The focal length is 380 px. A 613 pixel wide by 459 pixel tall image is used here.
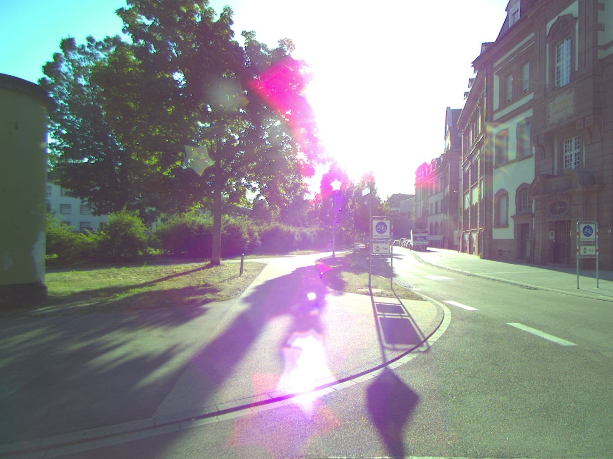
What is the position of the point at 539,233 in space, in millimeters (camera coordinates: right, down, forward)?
(13720, 208, 21265)

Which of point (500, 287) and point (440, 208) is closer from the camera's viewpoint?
point (500, 287)

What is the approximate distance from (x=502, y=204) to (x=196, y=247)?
21.5 metres

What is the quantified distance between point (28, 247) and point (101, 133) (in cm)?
4737

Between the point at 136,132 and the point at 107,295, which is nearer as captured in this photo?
the point at 107,295

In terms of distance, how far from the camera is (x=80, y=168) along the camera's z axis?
1945 inches

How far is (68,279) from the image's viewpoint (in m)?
11.1

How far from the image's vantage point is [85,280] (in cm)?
1097

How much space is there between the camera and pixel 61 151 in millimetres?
50990

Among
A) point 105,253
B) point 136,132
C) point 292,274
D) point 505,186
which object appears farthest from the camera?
point 505,186

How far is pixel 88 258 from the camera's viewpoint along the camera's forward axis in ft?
59.1

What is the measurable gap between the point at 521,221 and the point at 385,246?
1771 cm

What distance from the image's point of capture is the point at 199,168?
45.7 ft

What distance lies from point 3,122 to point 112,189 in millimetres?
48103

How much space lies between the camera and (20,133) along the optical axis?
758 cm

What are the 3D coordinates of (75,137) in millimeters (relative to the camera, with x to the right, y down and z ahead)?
(-31680, -12169, 54514)

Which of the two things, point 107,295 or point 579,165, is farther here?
point 579,165

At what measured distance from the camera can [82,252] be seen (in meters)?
19.1

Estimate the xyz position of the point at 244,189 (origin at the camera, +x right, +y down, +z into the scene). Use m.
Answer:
(-3.10, -1.95, 19.37)

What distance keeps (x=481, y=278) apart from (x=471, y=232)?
25.7 meters

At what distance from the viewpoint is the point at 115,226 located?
735 inches

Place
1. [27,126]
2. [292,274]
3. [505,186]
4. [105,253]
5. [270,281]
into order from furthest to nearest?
[505,186] > [105,253] > [292,274] > [270,281] > [27,126]

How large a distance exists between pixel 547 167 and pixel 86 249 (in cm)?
2568
